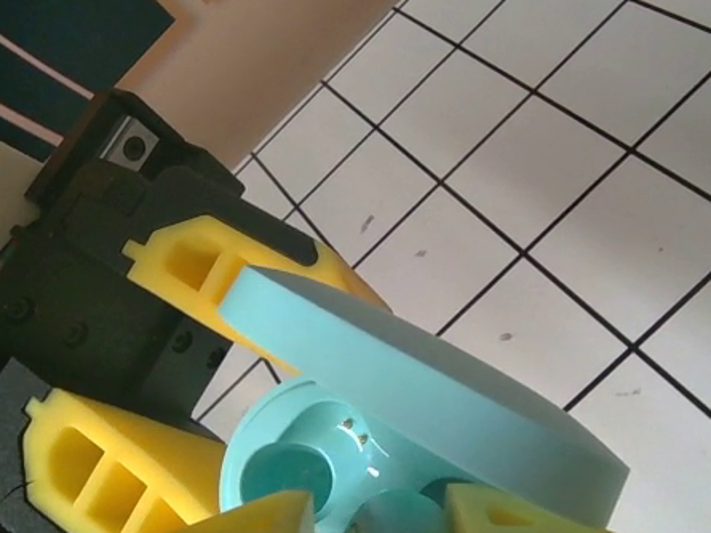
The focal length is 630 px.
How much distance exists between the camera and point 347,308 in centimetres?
9.6

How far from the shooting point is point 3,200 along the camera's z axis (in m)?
0.151

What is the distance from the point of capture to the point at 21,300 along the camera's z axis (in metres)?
0.144

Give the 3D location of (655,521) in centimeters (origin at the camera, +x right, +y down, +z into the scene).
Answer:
(15.9, 13.5, 32.4)

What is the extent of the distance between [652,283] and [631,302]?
0.056ft

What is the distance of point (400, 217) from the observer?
0.507 metres

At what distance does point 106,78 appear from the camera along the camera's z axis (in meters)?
0.609

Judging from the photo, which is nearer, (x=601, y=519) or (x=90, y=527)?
(x=601, y=519)

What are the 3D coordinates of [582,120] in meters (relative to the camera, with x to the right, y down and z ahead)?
(0.166, -0.106, 0.460)

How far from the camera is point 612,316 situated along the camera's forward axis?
38.4cm

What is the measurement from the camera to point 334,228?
0.538 metres

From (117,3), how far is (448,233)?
371 millimetres

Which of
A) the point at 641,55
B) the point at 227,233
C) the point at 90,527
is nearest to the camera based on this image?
the point at 90,527

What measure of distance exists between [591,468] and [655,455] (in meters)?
0.300

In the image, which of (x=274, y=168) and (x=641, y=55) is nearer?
(x=641, y=55)

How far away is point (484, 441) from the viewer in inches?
3.17

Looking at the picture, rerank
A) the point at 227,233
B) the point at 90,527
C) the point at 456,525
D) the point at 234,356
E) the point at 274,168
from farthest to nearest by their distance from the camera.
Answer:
the point at 274,168 > the point at 234,356 > the point at 227,233 > the point at 90,527 > the point at 456,525

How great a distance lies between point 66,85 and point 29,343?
52.1 centimetres

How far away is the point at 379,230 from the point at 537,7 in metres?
0.231

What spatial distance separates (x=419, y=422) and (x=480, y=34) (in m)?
0.528

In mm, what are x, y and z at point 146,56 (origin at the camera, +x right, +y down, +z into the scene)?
(-201, -202, 616)

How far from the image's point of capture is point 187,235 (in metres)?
0.137
